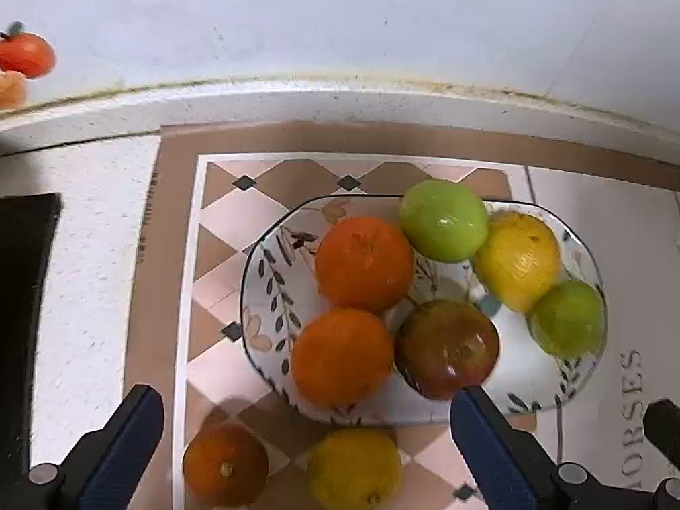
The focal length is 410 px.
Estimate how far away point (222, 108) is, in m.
0.323
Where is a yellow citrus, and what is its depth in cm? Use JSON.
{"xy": [517, 259], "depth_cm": 24.2}
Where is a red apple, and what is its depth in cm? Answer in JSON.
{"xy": [447, 347], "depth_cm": 22.3}
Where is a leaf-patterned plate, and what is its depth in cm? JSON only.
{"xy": [269, 282], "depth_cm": 28.3}
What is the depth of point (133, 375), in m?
0.281
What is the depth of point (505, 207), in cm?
29.1
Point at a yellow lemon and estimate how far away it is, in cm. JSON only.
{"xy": [354, 468], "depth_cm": 21.3}
